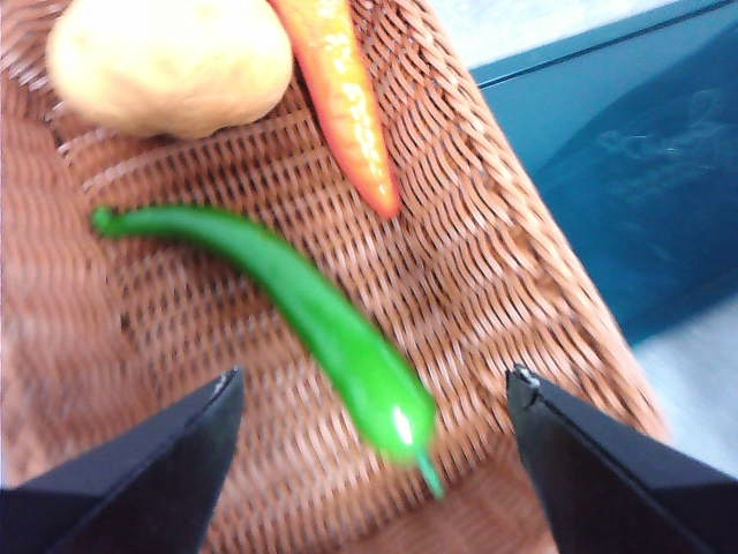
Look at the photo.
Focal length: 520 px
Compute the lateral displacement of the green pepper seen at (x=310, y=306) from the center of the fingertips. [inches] left: 1.0 inches
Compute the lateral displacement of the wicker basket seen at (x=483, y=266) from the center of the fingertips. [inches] right: 1.8 inches
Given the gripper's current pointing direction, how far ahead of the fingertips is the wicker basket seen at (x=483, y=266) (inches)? 3.6 inches
